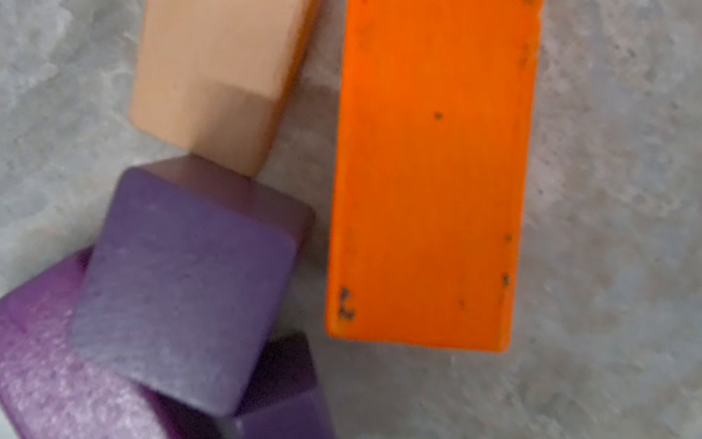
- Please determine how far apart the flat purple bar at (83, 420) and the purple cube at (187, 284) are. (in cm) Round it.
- ~4 cm.
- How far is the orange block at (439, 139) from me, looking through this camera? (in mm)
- ~89 mm.
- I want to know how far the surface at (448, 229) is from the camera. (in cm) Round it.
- ~9 cm.
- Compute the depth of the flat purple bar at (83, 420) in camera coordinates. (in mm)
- ~108 mm.
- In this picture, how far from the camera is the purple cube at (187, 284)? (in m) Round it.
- ~0.09 m.
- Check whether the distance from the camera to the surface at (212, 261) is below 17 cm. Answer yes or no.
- Yes.
